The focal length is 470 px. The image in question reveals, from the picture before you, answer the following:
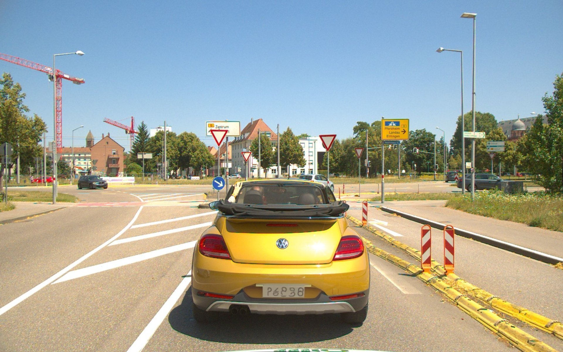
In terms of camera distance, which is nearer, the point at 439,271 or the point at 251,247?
the point at 251,247

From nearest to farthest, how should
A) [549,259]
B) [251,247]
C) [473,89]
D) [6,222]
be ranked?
[251,247], [549,259], [6,222], [473,89]

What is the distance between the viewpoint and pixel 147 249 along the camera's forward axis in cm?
973

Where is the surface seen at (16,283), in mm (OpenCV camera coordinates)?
(-3917, 1528, 6871)

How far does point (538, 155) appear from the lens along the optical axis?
24.0 metres

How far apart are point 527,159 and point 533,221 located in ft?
40.1

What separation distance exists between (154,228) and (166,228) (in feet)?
1.28

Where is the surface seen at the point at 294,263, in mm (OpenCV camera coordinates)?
(79, 776, 4266)

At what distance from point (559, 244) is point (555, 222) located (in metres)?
3.08

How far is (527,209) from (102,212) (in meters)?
16.9

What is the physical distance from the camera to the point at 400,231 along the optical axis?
43.5ft

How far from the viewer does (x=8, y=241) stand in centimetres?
1187

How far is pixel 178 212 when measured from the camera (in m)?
19.3

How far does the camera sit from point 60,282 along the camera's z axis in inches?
272

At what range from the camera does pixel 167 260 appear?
8.40 m

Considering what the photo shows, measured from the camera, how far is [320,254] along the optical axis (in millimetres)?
4335

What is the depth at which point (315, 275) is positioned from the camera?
13.6 feet

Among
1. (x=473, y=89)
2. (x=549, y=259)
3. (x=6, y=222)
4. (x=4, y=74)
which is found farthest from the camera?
(x=4, y=74)

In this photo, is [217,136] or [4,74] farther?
[4,74]

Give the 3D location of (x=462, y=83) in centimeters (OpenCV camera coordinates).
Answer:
(1223, -593, 3290)

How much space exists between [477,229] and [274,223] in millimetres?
9667

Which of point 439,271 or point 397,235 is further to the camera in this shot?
point 397,235

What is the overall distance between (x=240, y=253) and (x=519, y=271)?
5455 mm
